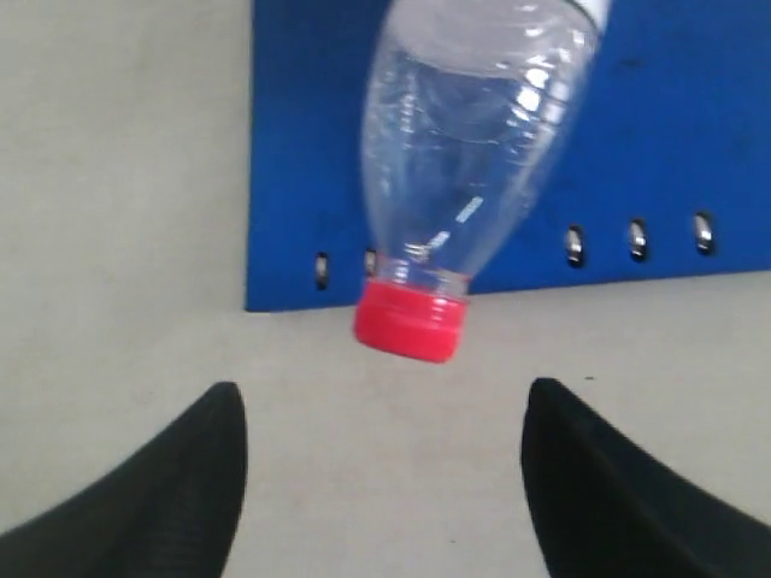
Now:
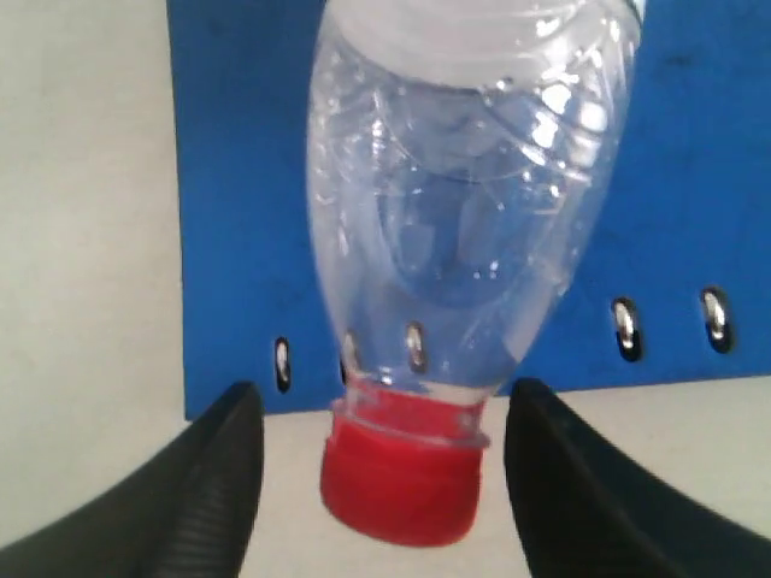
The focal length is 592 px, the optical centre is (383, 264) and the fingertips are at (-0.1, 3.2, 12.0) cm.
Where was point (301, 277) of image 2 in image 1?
[342, 210]
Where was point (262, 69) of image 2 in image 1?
[324, 54]
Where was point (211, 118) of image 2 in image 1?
[283, 90]
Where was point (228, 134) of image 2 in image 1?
[296, 102]
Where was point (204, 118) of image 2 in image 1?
[275, 94]
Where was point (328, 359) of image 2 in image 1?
[357, 268]
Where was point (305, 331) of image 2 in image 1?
[341, 247]
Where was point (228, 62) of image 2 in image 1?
[299, 48]
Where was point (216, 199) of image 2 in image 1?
[284, 150]
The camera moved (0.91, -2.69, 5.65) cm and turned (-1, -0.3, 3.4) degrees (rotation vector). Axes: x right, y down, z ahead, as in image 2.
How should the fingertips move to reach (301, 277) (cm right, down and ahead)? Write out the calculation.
In image 1: (342, 210)
Lens distortion: small
With the camera's turn undone = (342, 210) rotated by (1, 0.3, -3.4) degrees = (342, 202)
Disparity in y = 202 − 277 = -75 px
Pixels from centre = 202 − 264 = -62 px
Depth = (focal length × move down − pixels from centre × move ahead) ÷ disparity = (592 × (-2.69) − (-62) × 5.65) ÷ (-75) = (-1592.48 − (-350.3)) ÷ (-75) = -1242.18 ÷ (-75) = 16.6 cm
Right of the camera = (x − centre x) × depth ÷ focal length = (301 − 383) × 16.6 ÷ 592 = -2.3 cm
Down from the camera = (y − centre y) × depth ÷ focal length = (277 − 264) × 16.6 ÷ 592 = 0.4 cm
Offset = (right, down, depth) − fingertips = (-2.3, 0.4, 16.6) − (-0.1, 3.2, 12.0) = (-2.2, -2.8, 4.6) cm
Between the fingers? no
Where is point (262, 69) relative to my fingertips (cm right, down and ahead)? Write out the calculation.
In image 1: (324, 54)
Lens distortion: small
With the camera's turn undone = (324, 54) rotated by (1, 0.3, -3.4) degrees = (314, 46)
Disparity in x = 314 − 262 = 52 px
Pixels from centre = 314 − 383 = -69 px
Depth = (focal length × move right − pixels from centre × move ahead) ÷ disparity = (592 × 0.91 − (-69) × 5.65) ÷ 52 = (538.72 − (-389.85)) ÷ 52 = 928.57 ÷ 52 = 17.9 cm
Right of the camera = (x − centre x) × depth ÷ focal length = (262 − 383) × 17.9 ÷ 592 = -3.7 cm
Down from the camera = (y − centre y) × depth ÷ focal length = (69 − 264) × 17.9 ÷ 592 = -5.9 cm
Offset = (right, down, depth) − fingertips = (-3.7, -5.9, 17.9) − (-0.1, 3.2, 12.0) = (-3.6, -9.1, 5.9) cm
Between the fingers? no
